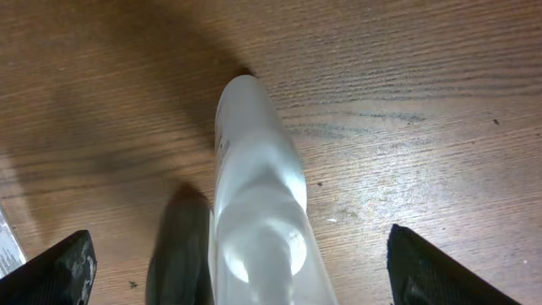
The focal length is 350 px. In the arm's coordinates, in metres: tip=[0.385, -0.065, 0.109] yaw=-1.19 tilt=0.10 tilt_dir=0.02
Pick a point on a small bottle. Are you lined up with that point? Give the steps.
Small bottle: pixel (250, 241)
Going straight down, the gripper lands at: (226, 241)
Gap right in the picture ≈ 0.007 m
Gap up in the picture ≈ 0.001 m
Picture right, in the arm's axes = (cos(yaw), sin(yaw)) = (cos(-1.19), sin(-1.19)) = (0.372, -0.928)
Picture up, in the arm's axes = (-sin(yaw), cos(yaw)) = (0.928, 0.372)
Move = gap right × picture right + gap up × picture up = 0.007 × (0.372, -0.928) + 0.001 × (0.928, 0.372) = (0.004, -0.006) m
New position = tip + move = (0.385, -0.065) + (0.004, -0.006) = (0.389, -0.071) m
Length of the move = √(0.004² + (-0.006)²) = 0.007 m
Lined up (within 0.02 m)? 0.007 < 0.02, so yes
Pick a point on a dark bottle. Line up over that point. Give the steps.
Dark bottle: pixel (179, 296)
Going straight down, the gripper lands at: (226, 241)
Gap right in the picture ≈ -0.020 m
Gap up in the picture ≈ -0.062 m
Picture right, in the arm's axes = (cos(yaw), sin(yaw)) = (cos(-1.19), sin(-1.19)) = (0.372, -0.928)
Picture up, in the arm's axes = (-sin(yaw), cos(yaw)) = (0.928, 0.372)
Move = gap right × picture right + gap up × picture up = -0.020 × (0.372, -0.928) + (-0.062) × (0.928, 0.372) = (-0.065, -0.005) m
New position = tip + move = (0.385, -0.065) + (-0.065, -0.005) = (0.320, -0.070) m
Length of the move = √((-0.065)² + (-0.005)²) = 0.065 m
Lined up before the move (within 0.02 m)? 0.065 ≥ 0.02, so no
